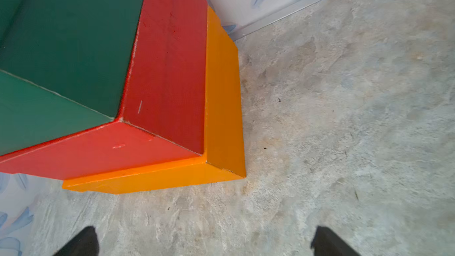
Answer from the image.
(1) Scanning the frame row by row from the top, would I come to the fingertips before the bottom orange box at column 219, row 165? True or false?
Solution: False.
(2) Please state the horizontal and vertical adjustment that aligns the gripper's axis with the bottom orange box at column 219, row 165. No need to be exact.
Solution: It's 1 centimetre right and 10 centimetres down.
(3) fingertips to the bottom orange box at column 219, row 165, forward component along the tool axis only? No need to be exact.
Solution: About 17 centimetres along the axis.
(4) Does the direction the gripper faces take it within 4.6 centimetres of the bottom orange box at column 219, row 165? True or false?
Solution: False.
